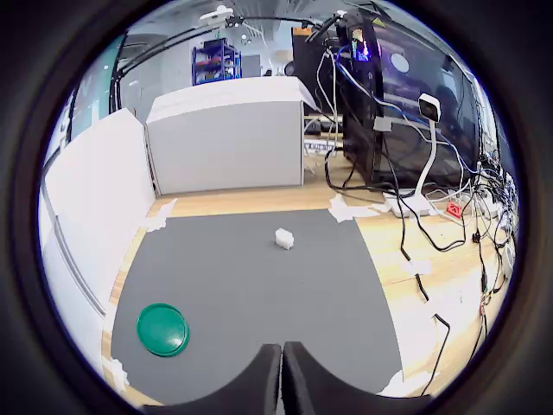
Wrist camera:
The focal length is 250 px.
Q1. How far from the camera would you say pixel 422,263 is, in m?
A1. 0.312

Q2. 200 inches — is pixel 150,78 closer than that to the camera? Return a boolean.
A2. True

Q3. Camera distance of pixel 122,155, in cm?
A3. 34.5

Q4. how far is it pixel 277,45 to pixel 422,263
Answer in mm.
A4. 4970

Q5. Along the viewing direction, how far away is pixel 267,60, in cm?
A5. 394.8

